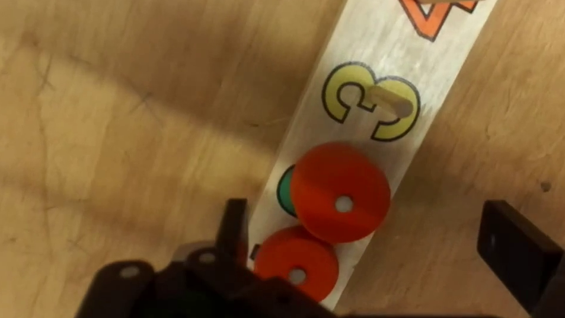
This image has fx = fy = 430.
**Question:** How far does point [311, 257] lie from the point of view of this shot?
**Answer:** ~18.3 cm

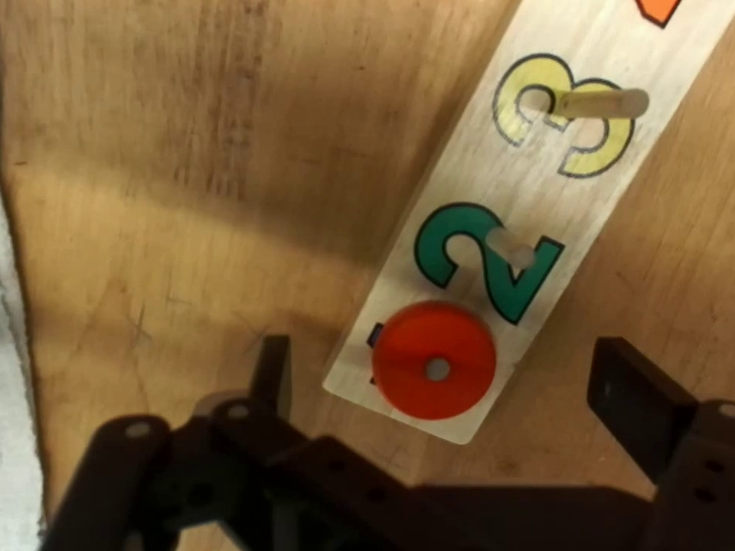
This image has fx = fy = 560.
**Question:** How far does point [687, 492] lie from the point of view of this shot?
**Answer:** ~8.7 cm

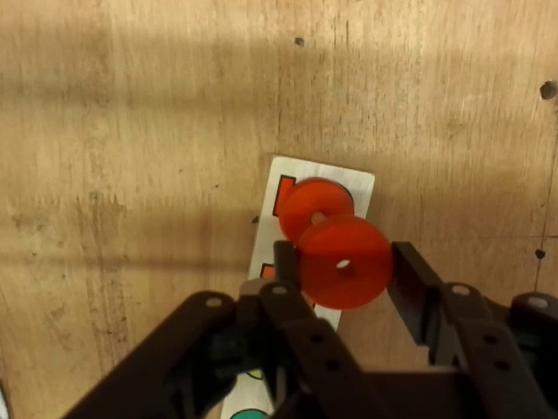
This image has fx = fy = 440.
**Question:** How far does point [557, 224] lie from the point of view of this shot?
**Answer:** ~25.2 cm

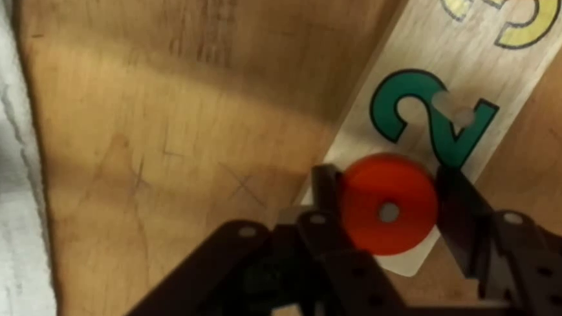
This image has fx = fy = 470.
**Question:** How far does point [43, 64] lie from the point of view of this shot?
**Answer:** ~16.8 cm

